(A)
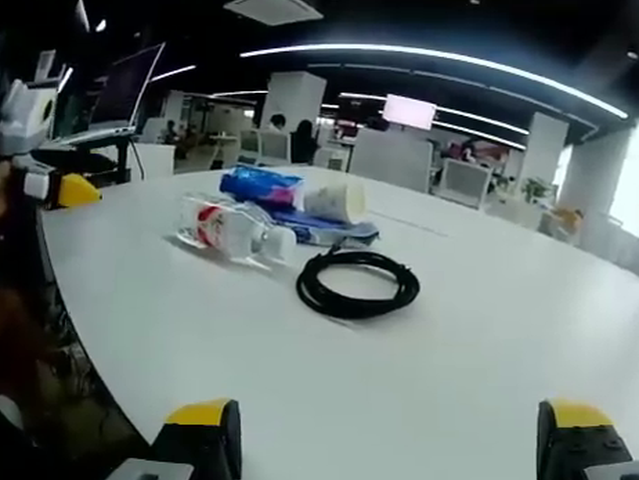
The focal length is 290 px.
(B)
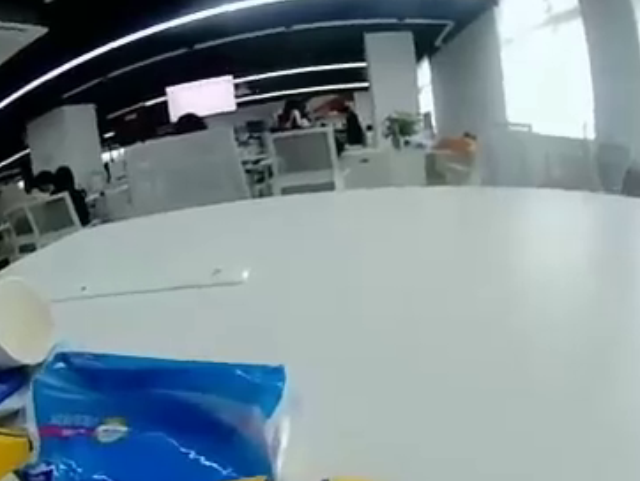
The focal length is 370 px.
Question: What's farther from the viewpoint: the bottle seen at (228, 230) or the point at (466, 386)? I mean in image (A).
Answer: the bottle seen at (228, 230)

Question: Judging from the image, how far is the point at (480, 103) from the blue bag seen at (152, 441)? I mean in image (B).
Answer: 5145 mm

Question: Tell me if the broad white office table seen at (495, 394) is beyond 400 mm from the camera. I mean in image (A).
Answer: no

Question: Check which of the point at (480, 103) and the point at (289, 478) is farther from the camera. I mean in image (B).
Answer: the point at (480, 103)

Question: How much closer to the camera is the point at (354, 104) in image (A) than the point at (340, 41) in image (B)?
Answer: 1348 mm

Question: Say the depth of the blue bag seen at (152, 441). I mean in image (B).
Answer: 127 mm

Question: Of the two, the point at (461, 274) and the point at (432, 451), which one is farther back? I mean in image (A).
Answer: the point at (461, 274)

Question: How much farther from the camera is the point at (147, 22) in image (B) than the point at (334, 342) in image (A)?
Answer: 3257 mm

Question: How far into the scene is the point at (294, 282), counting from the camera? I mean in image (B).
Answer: 375 mm

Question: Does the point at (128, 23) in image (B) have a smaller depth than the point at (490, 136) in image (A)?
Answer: yes

